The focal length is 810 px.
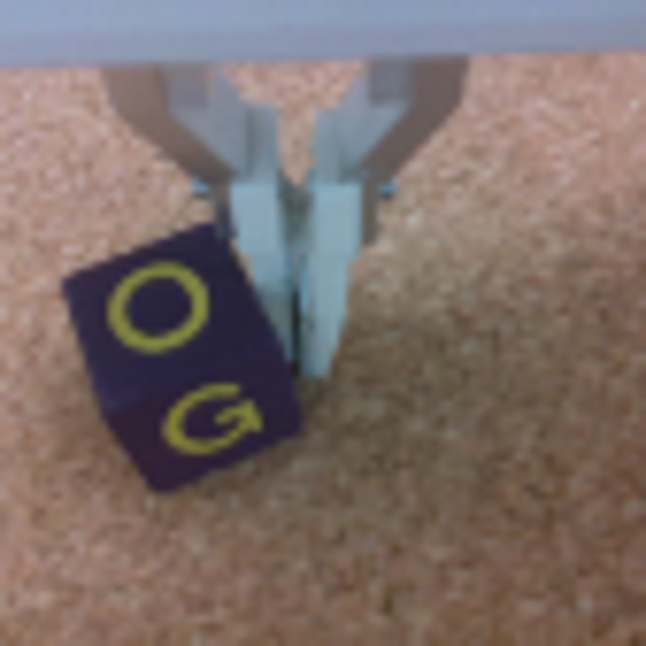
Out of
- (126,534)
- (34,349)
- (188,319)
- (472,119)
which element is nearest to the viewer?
(188,319)

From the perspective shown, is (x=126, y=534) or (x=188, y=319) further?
(x=126, y=534)

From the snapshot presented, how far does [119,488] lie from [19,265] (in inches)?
2.91

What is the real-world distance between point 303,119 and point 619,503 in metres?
0.134

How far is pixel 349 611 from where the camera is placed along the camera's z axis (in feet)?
0.485

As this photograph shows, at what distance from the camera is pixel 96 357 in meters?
0.139

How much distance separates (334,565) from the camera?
0.502 ft

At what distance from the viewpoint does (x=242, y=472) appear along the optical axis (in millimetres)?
168

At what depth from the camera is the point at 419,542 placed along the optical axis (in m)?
0.153

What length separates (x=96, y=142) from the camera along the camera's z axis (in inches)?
9.26

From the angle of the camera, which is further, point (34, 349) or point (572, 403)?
point (34, 349)

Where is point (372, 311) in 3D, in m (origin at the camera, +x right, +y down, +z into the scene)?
(0.010, -0.003, 0.187)

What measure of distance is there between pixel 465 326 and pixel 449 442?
0.029 metres

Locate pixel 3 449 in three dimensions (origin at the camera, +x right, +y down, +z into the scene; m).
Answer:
(-0.072, 0.028, 0.179)

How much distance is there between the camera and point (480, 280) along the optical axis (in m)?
0.188

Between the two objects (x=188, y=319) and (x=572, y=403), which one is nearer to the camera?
(x=188, y=319)

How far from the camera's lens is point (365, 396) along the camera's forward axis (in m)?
0.174

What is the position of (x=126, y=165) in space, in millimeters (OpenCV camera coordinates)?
(-57, -45, 227)

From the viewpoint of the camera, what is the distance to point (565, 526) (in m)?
0.151

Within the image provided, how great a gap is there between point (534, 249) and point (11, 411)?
4.96 inches

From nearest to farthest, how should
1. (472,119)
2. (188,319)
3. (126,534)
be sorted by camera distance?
(188,319) < (126,534) < (472,119)

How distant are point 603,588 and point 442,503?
3.2cm

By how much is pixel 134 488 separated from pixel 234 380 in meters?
0.051
